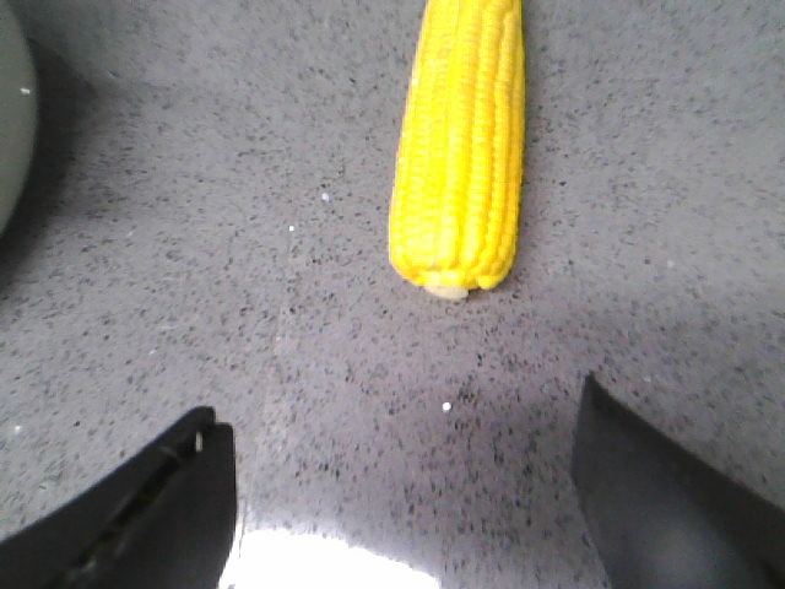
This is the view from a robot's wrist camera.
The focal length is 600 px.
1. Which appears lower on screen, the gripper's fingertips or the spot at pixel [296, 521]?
the spot at pixel [296, 521]
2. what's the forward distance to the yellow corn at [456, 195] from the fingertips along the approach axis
4.8 inches
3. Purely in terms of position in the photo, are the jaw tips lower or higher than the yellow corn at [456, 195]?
lower
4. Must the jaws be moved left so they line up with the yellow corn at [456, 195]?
no
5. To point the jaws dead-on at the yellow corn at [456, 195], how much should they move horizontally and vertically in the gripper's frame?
right: 0.8 inches, up: 0.9 inches
